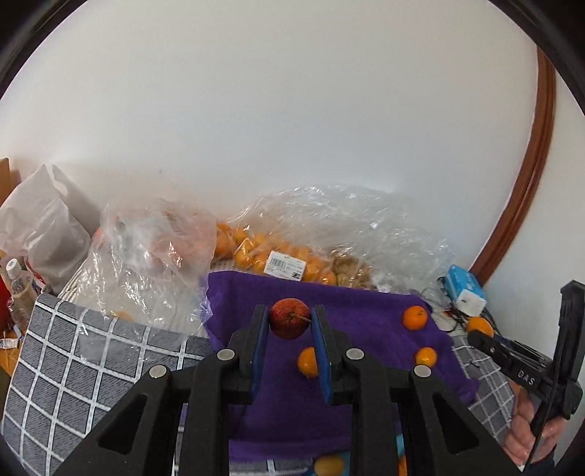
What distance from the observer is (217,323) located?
0.200 metres

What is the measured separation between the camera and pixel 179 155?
1.123 ft

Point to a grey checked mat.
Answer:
[80, 366]

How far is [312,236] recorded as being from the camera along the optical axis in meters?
0.385

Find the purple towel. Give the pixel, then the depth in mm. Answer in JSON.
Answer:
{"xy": [366, 330], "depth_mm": 293}

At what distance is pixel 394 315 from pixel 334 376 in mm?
312

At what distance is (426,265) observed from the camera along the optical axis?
426mm

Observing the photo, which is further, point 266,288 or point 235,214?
point 235,214

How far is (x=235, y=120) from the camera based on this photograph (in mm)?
331

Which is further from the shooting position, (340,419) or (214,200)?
(214,200)

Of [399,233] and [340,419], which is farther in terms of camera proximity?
[399,233]

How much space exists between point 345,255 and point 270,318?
29.4 centimetres

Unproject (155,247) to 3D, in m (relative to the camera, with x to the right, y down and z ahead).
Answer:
(-0.168, 0.009, 0.239)

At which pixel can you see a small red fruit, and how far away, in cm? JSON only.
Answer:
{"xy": [290, 317], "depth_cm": 11.4}

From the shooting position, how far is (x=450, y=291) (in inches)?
18.67

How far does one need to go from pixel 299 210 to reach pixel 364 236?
13.2 centimetres

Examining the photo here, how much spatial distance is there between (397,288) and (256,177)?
0.319 metres

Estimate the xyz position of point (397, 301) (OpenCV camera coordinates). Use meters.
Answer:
(0.175, 0.102, 0.333)

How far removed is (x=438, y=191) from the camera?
432 millimetres

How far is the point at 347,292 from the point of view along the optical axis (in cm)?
31.3
